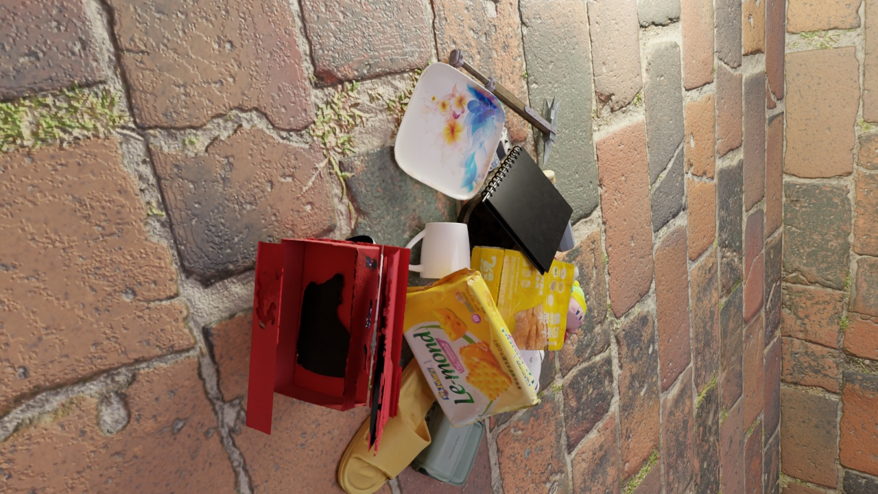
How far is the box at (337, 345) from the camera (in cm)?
74.9
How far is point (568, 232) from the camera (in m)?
1.229
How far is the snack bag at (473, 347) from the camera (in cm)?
96.4
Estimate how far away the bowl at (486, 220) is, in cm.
109.6
